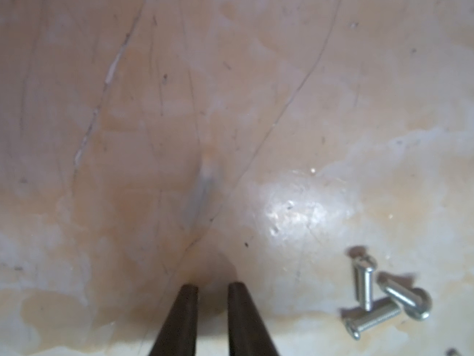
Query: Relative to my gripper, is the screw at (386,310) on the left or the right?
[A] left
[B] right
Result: [B] right
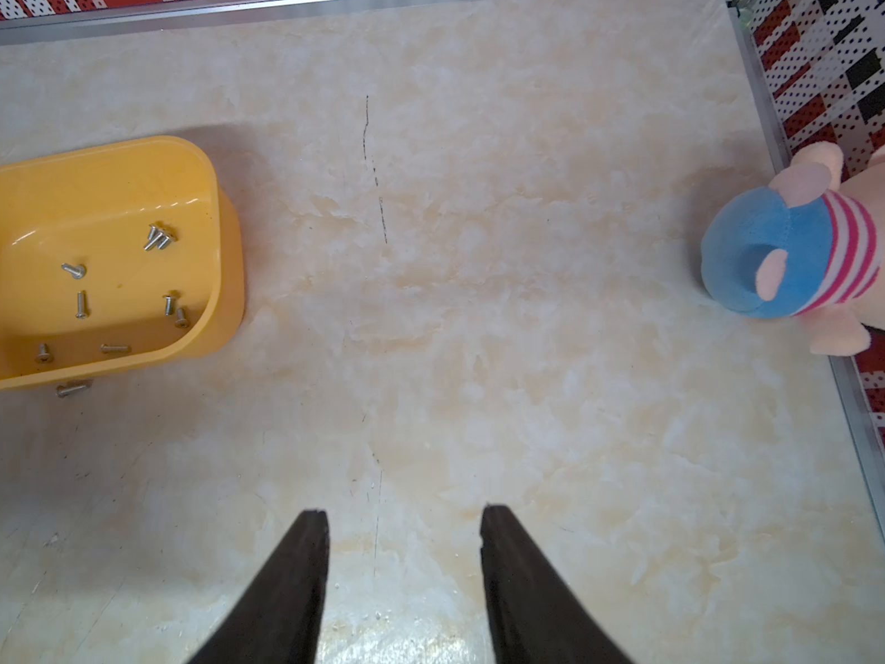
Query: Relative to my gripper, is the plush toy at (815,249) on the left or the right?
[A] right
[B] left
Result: [A] right
